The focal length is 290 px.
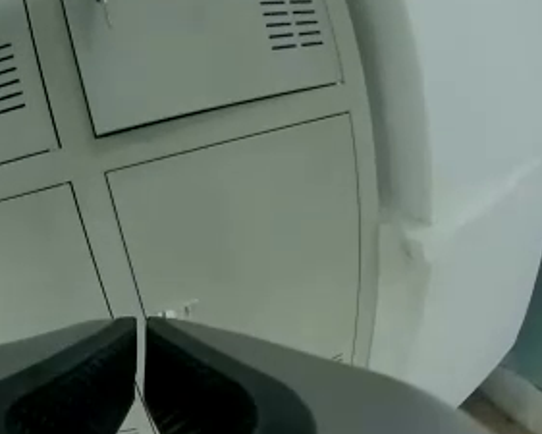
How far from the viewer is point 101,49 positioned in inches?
7.06

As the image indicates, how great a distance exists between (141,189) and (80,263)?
90 mm

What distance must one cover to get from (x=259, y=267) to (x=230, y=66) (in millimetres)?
201

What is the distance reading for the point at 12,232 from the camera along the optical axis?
181 mm

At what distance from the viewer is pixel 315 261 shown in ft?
1.153

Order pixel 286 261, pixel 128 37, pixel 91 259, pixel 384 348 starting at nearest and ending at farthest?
pixel 128 37 < pixel 91 259 < pixel 286 261 < pixel 384 348

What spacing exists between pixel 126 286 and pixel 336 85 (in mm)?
297

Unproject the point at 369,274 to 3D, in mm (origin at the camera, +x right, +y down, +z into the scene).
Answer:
(130, 75, 404)

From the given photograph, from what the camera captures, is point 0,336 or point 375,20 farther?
point 375,20

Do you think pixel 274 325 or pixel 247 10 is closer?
pixel 247 10

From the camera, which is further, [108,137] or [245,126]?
[245,126]

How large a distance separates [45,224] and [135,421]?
0.877 feet

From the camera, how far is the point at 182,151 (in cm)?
24.2

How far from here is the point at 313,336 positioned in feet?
1.280

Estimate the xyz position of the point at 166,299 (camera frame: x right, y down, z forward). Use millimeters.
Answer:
(-97, 85, 273)

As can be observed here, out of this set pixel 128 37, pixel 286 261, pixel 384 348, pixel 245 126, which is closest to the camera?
pixel 128 37

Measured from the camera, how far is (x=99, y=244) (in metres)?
0.225

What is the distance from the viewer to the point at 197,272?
28.1cm

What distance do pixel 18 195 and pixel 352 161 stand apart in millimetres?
341

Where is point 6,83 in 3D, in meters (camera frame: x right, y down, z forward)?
(-0.200, -0.107, 0.148)

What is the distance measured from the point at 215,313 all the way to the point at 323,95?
253 mm

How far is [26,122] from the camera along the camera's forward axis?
16.6 centimetres

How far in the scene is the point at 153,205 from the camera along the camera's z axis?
24.1 cm
